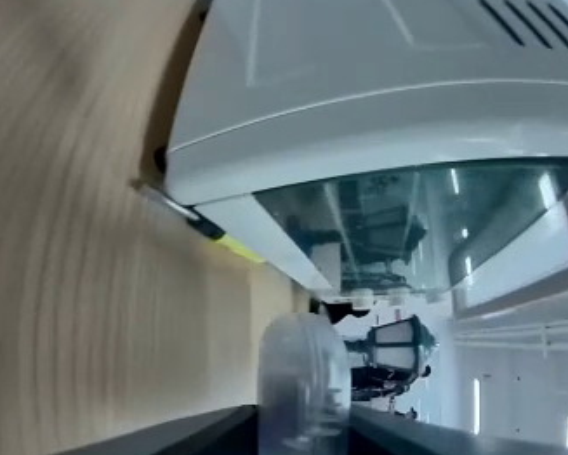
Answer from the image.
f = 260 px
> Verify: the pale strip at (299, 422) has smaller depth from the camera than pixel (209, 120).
yes
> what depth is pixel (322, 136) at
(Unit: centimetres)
10.3
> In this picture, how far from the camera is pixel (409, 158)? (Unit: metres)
0.113
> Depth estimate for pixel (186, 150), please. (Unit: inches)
4.9
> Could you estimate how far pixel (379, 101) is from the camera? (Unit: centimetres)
10.0
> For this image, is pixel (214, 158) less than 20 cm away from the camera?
yes
